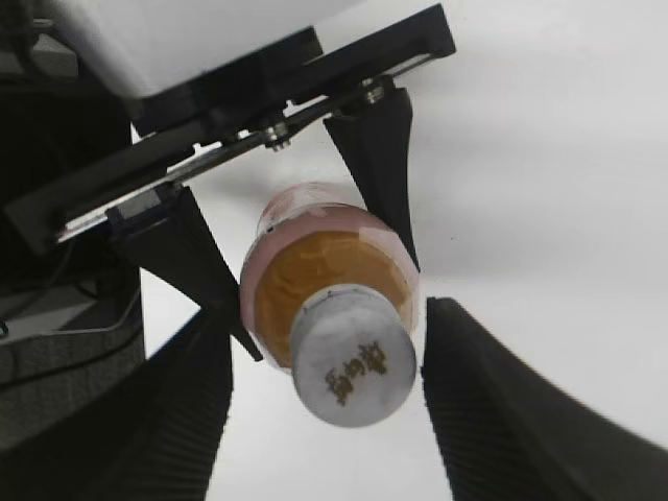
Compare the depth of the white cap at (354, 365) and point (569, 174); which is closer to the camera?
The white cap at (354, 365).
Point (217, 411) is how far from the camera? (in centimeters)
10.4 cm.
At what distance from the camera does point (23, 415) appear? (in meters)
1.125 m.
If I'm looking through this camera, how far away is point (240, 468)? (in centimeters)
34.3 cm.
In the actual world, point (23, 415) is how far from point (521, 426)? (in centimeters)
132.4 cm.
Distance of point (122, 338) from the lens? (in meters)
1.120 m.
